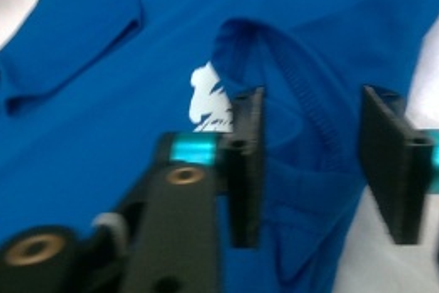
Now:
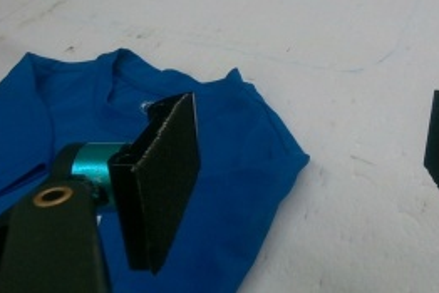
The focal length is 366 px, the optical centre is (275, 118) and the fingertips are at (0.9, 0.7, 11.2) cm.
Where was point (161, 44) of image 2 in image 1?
out of view
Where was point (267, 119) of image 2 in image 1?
out of view
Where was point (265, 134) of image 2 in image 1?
out of view
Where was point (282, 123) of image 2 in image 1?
out of view
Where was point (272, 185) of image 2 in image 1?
[410, 8]
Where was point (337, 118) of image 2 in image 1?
out of view
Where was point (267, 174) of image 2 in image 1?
out of view
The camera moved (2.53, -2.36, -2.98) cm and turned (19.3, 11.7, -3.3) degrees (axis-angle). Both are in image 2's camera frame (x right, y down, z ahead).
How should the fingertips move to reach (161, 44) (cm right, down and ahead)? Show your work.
In image 1: out of view, so can't triangulate
Depth ≈ 32.6 cm
Right of the camera = (x − centre x) × depth / focal length = (161 − 275) × 32.6 / 366 = -10.2 cm
Down from the camera = (y − centre y) × depth / focal length = (44 − 118) × 32.6 / 366 = -6.6 cm
From the fingertips = (right, down, depth) − fingertips = (-10.2, -6.6, 32.6) − (0.9, 0.7, 11.2) = (-11.1, -7.3, 21.4) cm
Between the fingers? no
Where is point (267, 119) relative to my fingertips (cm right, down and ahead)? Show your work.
In image 1: out of view, so can't triangulate
Depth ≈ 22.0 cm
Right of the camera = (x − centre x) × depth / focal length = (267 − 275) × 22.0 / 366 = -0.5 cm
Down from the camera = (y − centre y) × depth / focal length = (119 − 118) × 22.0 / 366 = 0.1 cm
From the fingertips = (right, down, depth) − fingertips = (-0.5, 0.1, 22.0) − (0.9, 0.7, 11.2) = (-1.4, -0.6, 10.8) cm
Between the fingers? no
